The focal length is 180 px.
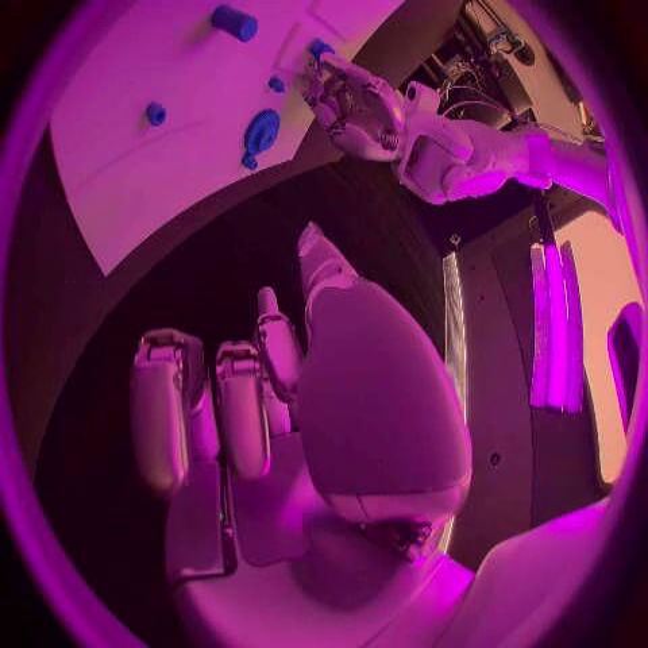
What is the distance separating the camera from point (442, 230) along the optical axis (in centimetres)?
204.1

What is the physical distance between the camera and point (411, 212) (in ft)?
6.151

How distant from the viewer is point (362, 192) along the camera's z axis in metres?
1.327

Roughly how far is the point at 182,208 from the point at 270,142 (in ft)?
0.474

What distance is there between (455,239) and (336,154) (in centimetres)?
234.6

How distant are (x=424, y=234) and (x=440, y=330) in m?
1.030

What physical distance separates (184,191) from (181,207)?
0.075 feet

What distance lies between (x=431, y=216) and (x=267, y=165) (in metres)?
2.555

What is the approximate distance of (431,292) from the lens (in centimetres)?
162.3

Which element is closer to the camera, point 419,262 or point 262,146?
point 262,146

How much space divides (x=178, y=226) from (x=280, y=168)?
24.7 cm

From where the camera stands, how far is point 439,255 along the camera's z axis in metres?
2.090

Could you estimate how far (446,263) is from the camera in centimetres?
207.9

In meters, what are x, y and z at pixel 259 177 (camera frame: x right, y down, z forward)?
(-0.118, -0.234, 0.310)

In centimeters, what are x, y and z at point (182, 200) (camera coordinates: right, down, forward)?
(-17.3, -12.6, 17.4)

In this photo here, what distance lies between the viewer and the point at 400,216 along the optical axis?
163.9 centimetres

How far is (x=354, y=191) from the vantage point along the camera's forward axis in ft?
4.132

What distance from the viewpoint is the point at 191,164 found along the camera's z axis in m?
0.144

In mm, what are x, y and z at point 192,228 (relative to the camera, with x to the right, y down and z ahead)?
(-206, -124, 240)
